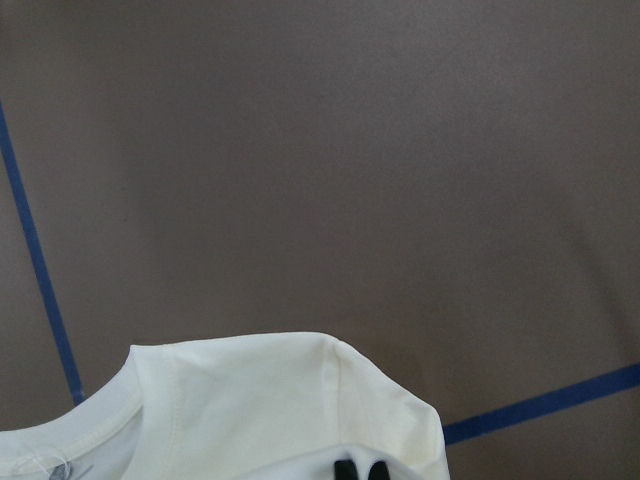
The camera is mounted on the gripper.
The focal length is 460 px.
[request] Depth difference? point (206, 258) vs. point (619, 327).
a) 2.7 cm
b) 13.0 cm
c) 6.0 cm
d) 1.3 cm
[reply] c
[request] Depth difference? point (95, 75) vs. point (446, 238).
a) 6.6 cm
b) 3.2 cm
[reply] a
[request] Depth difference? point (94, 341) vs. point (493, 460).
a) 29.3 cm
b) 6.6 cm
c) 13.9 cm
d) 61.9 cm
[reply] b
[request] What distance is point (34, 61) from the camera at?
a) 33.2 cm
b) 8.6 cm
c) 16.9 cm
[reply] a
